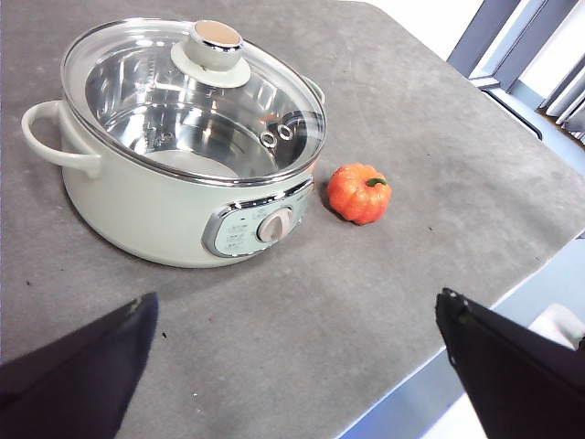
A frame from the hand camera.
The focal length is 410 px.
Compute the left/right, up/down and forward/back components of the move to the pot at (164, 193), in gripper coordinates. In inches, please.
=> Left: 4.1 in, down: 0.9 in and forward: 7.7 in.
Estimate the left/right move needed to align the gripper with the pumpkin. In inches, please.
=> Right: 2.9 in.
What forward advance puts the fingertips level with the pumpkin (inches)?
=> 14.9 in.
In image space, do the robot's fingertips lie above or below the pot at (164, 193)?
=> Below.
